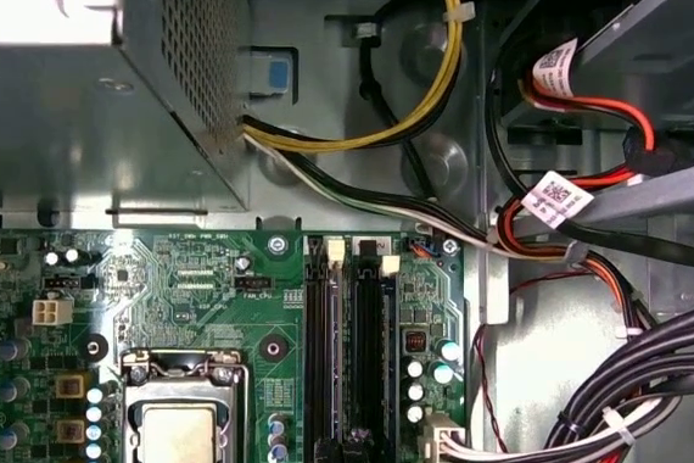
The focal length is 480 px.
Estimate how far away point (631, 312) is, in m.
0.167
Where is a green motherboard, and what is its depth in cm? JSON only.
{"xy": [119, 378], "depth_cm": 19.9}
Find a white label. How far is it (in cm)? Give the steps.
Position in the image: (554, 201)
Endpoints: (539, 183), (573, 215)
Size in pixels = √((573 − 539)² + (215 − 183)²) = 47 px
Physical size ≈ 1.3 cm
Depth = focal length × physical size ÷ size in pixels = 480 × 1.3 ÷ 47 = 13.3 cm
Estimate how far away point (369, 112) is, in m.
0.217
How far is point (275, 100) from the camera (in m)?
0.217
